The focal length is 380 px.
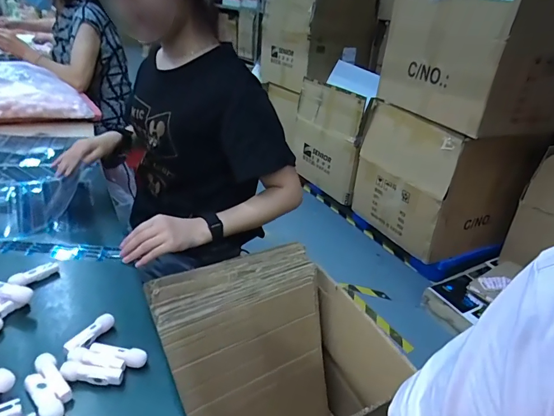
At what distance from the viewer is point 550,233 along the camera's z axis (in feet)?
4.720

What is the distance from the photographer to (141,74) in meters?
0.779

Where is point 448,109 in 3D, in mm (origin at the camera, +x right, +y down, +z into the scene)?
(639, -365, 1415)

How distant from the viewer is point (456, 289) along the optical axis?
1590 mm

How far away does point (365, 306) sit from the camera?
160.5cm

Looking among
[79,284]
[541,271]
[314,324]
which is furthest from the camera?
[314,324]

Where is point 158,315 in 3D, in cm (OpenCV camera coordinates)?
(-17.9, 16.4, 58.8)

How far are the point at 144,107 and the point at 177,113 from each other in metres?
0.114

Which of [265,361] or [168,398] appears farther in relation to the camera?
[265,361]

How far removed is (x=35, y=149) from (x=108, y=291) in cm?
71.4

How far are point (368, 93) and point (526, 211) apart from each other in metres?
1.150

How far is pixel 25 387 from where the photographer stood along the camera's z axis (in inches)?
15.70

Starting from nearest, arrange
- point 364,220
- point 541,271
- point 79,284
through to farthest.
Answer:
point 541,271, point 79,284, point 364,220

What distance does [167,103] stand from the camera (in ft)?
2.297

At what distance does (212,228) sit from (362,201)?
4.712 feet

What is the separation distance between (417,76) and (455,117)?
0.227 m

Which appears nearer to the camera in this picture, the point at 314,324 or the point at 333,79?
the point at 314,324

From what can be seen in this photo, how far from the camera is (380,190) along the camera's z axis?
71.02 inches

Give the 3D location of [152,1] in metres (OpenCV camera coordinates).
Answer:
(-0.191, -0.317, 0.595)

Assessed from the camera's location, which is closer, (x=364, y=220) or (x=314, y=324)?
(x=314, y=324)

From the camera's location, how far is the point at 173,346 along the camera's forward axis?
0.573 metres

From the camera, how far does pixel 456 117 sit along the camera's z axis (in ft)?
4.547

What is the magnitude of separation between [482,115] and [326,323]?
900 mm
